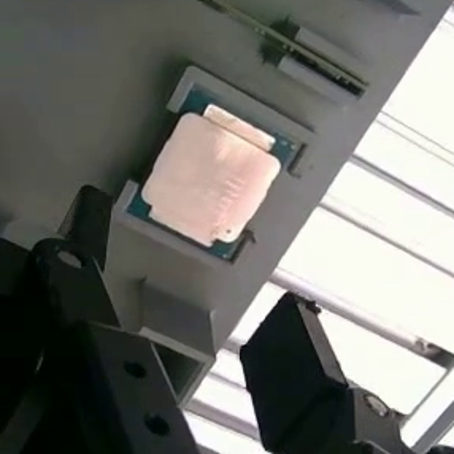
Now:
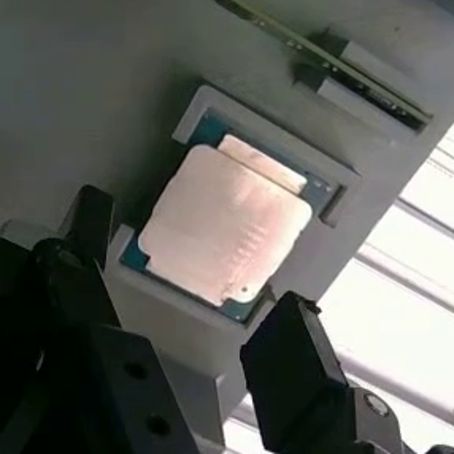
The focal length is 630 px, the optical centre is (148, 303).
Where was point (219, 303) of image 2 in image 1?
[209, 244]
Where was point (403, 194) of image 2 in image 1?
[356, 152]
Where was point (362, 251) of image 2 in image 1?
[324, 201]
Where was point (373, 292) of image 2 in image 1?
[337, 237]
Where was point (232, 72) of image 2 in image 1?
[213, 55]
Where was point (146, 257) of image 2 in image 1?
[149, 207]
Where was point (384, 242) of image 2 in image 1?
[341, 191]
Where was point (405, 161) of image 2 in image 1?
[356, 123]
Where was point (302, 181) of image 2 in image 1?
[271, 141]
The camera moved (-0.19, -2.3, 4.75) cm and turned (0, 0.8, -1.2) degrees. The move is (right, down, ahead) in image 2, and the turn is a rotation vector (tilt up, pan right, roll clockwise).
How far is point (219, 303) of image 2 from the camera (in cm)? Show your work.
Same point in image 1: (209, 244)
Lens distortion: small
Corrected for the turn = (209, 244) rotated by (0, -0.8, 1.2) degrees = (201, 245)
Parallax in y = 245 - 303 = -58 px
Pixels from centre = 245 - 303 = -58 px
Depth = (focal length * move down - pixels from centre * move ahead) / parallax = (630 * (-2.3) - (-58) * 4.75) / (-58) = (-1449 - (-275.5)) / (-58) = -1173.5 / (-58) = 20.2 cm
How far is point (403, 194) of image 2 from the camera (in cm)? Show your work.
Same point in image 1: (356, 152)
Lens distortion: small
Corrected for the turn = (356, 152) rotated by (0, -0.8, 1.2) degrees = (349, 157)
Parallax in x = 349 - 403 = -54 px
Pixels from centre = 349 - 148 = 201 px
Depth = (focal length * move right - pixels from centre * move ahead) / parallax = (630 * (-0.19) - 201 * 4.75) / (-54) = (-119.7 - 954.75) / (-54) = -1074.45 / (-54) = 19.9 cm
